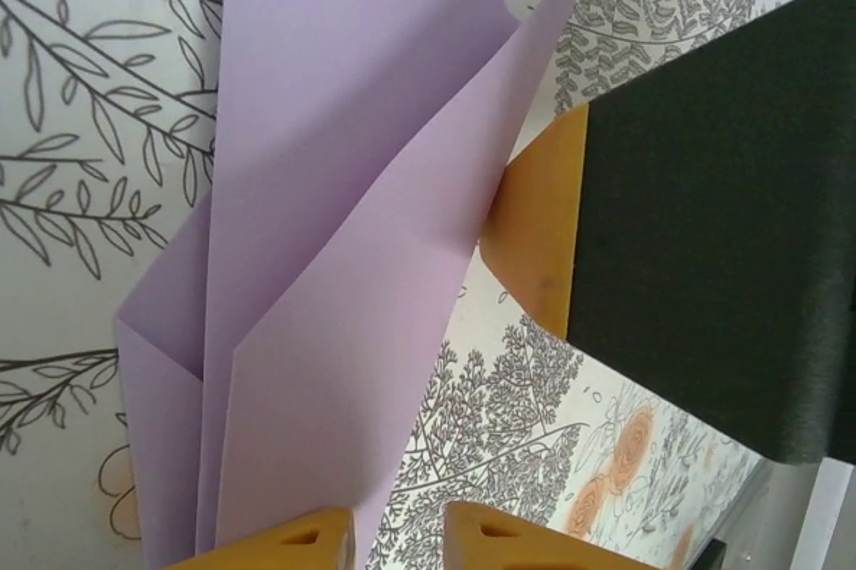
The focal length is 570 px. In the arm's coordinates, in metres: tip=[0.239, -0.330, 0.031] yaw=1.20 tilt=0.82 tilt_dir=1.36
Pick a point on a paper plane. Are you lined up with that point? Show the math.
Paper plane: pixel (335, 218)
Where the gripper would land if it went straight down: (349, 501)
Gap right in the image ≈ 0.005 m (measured parallel to the ground, though from here the point appears left of the landing spot)
Gap up in the image ≈ 0.049 m
Image right, in the arm's axes = (cos(yaw), sin(yaw)) = (cos(1.20), sin(1.20)) = (0.362, 0.932)
Image up, in the arm's axes = (-sin(yaw), cos(yaw)) = (-0.932, 0.362)
Move = gap right * image right + gap up * image up = 0.005 * (0.362, 0.932) + 0.049 * (-0.932, 0.362) = (-0.044, 0.022) m
Goal = tip + move = (0.239, -0.330) + (-0.044, 0.022) = (0.195, -0.308) m
Distance to move = sqrt((-0.044)^2 + 0.022^2) = 0.049 m
Lined up (within 0.02 m)? 0.049 >= 0.02, so no
